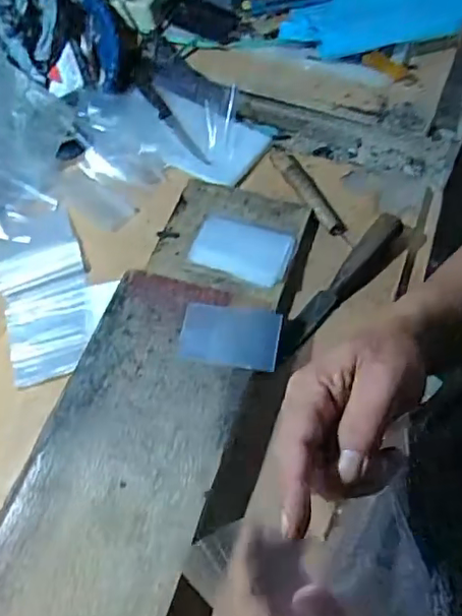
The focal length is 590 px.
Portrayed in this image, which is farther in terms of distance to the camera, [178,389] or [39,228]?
[39,228]

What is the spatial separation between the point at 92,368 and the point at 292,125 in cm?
44.2

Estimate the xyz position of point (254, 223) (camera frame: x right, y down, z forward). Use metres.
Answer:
(0.029, -0.102, 0.710)

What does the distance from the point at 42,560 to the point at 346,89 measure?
0.666 meters

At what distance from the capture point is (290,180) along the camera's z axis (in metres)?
0.727

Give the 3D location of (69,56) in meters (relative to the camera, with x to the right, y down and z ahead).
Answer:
(-0.216, -0.338, 0.805)

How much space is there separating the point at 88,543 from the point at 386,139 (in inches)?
24.08

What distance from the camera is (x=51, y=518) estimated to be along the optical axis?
0.523 m

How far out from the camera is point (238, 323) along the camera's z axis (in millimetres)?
611

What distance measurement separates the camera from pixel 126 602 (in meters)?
0.489

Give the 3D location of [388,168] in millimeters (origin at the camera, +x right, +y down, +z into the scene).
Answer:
(211, -187, 790)

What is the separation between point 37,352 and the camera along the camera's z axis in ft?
2.234

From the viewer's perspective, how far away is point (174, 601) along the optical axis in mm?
492

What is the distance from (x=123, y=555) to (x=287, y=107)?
2.065 ft

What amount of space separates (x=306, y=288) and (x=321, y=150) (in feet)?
0.786

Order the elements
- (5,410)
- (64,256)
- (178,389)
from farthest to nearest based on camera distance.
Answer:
1. (64,256)
2. (5,410)
3. (178,389)

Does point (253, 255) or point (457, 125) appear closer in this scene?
point (253, 255)

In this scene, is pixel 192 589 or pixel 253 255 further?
pixel 253 255

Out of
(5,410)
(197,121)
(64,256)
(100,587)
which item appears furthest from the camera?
(197,121)

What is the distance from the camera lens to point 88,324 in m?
0.687

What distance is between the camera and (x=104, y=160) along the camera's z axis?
2.535ft

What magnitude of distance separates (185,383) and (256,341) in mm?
85

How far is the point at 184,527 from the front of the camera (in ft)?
1.698
